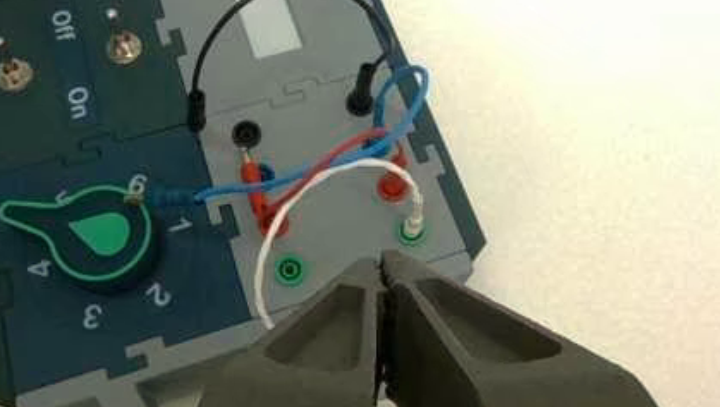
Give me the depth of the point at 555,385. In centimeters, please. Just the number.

8.4

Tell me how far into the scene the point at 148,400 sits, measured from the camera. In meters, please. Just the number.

0.308

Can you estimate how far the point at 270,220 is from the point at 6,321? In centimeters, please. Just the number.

11.7

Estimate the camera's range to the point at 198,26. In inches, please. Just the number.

14.2

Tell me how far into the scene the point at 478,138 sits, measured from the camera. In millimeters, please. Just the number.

444

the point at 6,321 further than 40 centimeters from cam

No.

